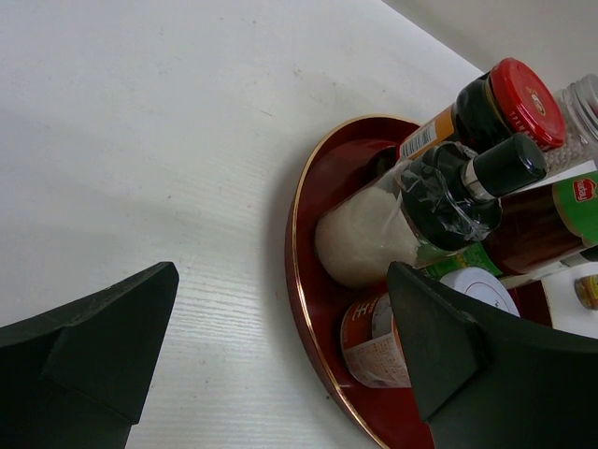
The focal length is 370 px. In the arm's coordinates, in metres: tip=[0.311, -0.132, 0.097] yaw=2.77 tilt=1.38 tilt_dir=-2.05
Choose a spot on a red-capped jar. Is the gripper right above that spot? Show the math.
Red-capped jar: at (507, 102)
Going straight down, the gripper lands at: (209, 313)
Error right in the image ≈ 0.120 m
Error up in the image ≈ 0.111 m
Image right, in the arm's axes = (cos(yaw), sin(yaw)) = (cos(2.77), sin(2.77)) = (-0.932, 0.363)
Image up, in the arm's axes = (-sin(yaw), cos(yaw)) = (-0.363, -0.932)
Move = error right × image right + error up × image up = 0.120 × (-0.932, 0.363) + 0.111 × (-0.363, -0.932) = (-0.152, -0.060) m
Target = tip + move = (0.311, -0.132) + (-0.152, -0.060) = (0.159, -0.192) m
Distance to move = √((-0.152)² + (-0.060)²) = 0.163 m
Lined up (within 0.02 m)? 0.163 ≥ 0.02, so no
